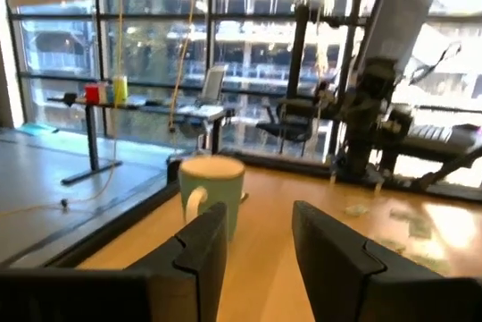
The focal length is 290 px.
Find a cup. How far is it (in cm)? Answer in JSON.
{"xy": [211, 173], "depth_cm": 39.2}
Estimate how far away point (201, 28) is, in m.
3.412
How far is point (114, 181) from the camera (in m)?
2.834
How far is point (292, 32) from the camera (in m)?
3.094
